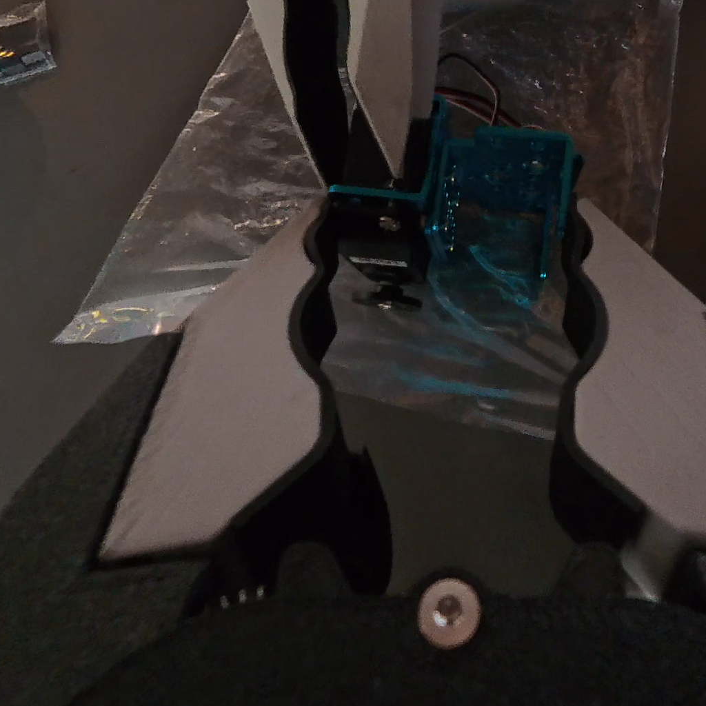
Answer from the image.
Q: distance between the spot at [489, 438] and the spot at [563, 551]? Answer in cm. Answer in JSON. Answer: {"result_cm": 3.5}
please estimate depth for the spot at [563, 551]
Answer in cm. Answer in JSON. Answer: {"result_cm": 15.5}
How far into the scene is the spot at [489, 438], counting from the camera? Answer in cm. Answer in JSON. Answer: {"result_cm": 16.6}
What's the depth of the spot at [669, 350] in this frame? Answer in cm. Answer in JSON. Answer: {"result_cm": 8.0}
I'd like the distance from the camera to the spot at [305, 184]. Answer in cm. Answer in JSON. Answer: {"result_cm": 19.9}
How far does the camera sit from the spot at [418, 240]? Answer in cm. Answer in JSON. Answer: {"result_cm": 13.6}
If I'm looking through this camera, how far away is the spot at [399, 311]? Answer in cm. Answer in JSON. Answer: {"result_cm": 18.0}
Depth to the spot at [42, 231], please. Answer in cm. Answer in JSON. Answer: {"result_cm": 21.7}
